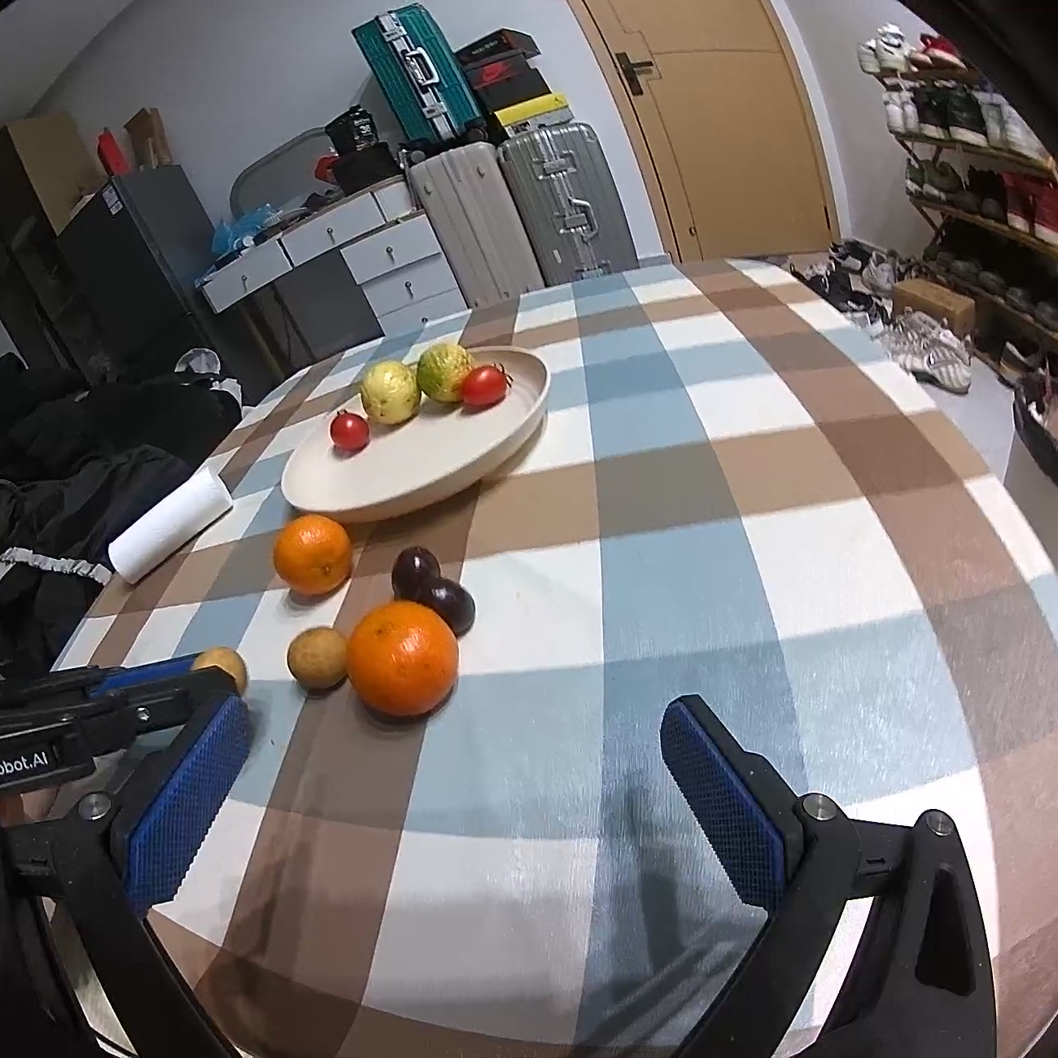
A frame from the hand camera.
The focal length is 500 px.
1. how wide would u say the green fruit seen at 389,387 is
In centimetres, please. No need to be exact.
approx. 4 cm
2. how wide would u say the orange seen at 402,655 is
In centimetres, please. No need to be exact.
approx. 4 cm
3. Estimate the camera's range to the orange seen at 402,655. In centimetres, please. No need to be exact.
approx. 17 cm
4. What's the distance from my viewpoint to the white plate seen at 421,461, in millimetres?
approx. 325 mm
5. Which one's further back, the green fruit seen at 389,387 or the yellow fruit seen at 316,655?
the green fruit
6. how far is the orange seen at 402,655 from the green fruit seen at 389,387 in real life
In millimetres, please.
approx. 248 mm
